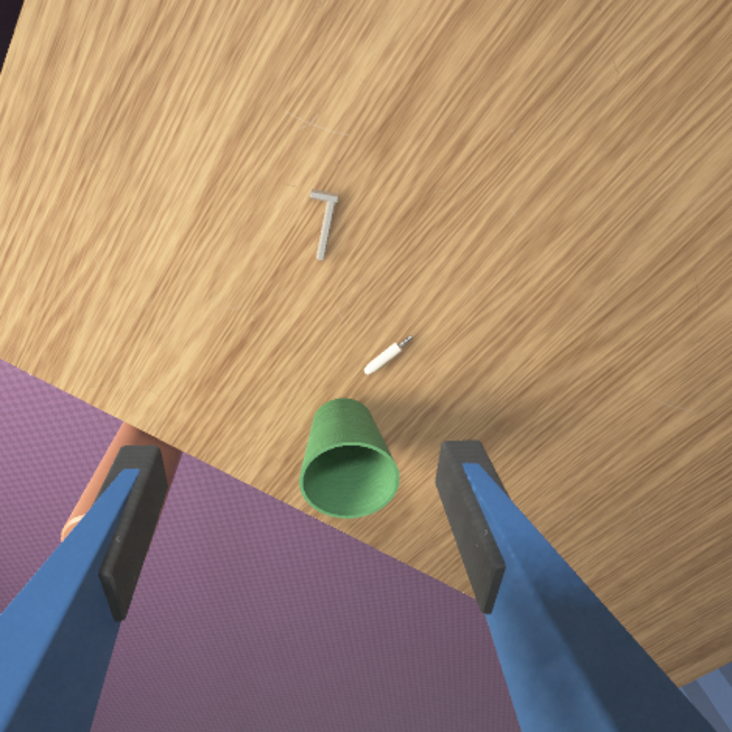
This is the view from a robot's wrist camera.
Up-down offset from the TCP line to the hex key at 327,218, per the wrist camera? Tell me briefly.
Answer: Looks like 0.2 cm up.
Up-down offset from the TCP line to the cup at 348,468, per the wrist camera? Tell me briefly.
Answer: Looks like 21.4 cm down.
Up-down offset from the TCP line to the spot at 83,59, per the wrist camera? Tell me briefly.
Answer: Looks like 10.0 cm up.
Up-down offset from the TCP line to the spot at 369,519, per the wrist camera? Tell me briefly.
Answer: Looks like 31.2 cm down.
